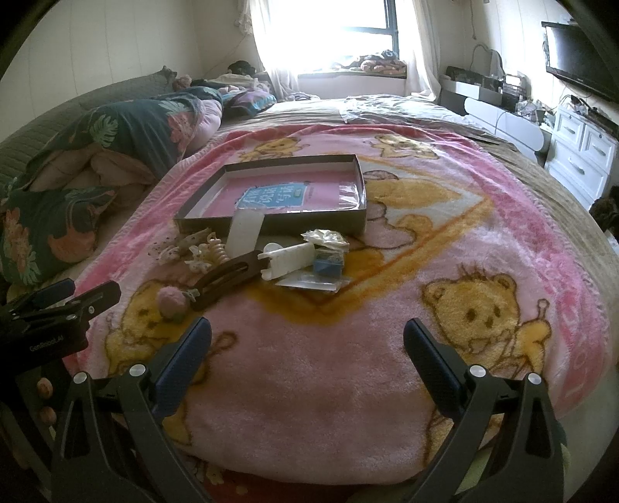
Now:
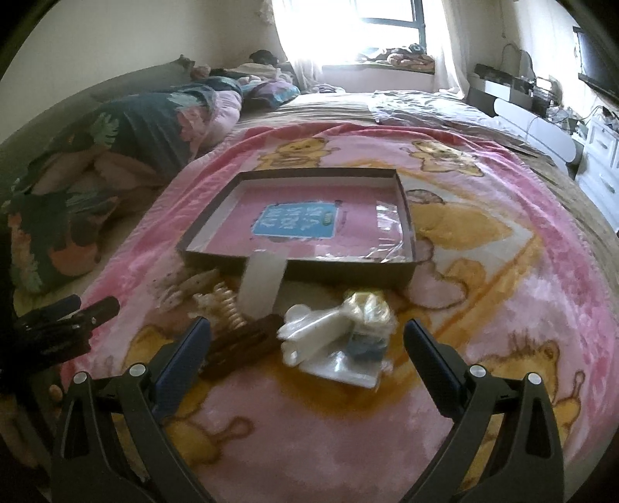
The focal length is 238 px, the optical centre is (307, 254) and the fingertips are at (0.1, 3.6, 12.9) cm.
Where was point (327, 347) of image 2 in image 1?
[297, 271]
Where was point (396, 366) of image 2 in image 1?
[355, 283]
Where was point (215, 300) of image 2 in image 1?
[207, 248]
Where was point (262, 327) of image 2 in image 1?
[244, 260]
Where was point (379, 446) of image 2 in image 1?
[347, 347]
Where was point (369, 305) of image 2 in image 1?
[327, 235]
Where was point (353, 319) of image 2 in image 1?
[315, 242]
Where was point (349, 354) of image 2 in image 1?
[315, 273]
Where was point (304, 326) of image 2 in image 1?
[277, 250]
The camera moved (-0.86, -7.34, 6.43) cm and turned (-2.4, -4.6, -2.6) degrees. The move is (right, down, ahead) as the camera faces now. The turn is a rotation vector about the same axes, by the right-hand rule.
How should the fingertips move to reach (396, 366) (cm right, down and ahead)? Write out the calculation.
In image 1: (355, 283)
Lens distortion: too large to triangulate
Estimated depth ≈ 18.3 cm
Right of the camera ≈ 7.9 cm
Down from the camera ≈ 9.9 cm
From the fingertips = (right, down, depth) - fingertips = (7.9, 9.9, 18.3) - (0.1, 3.6, 12.9) = (7.8, 6.3, 5.4) cm
Is that point where the fingertips would close? no
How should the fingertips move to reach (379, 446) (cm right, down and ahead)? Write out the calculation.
In image 1: (347, 347)
Lens distortion: too large to triangulate
Estimated depth ≈ 13.3 cm
Right of the camera ≈ 5.6 cm
Down from the camera ≈ 14.9 cm
From the fingertips = (right, down, depth) - fingertips = (5.6, 14.9, 13.3) - (0.1, 3.6, 12.9) = (5.5, 11.3, 0.4) cm
Is that point where the fingertips would close? no
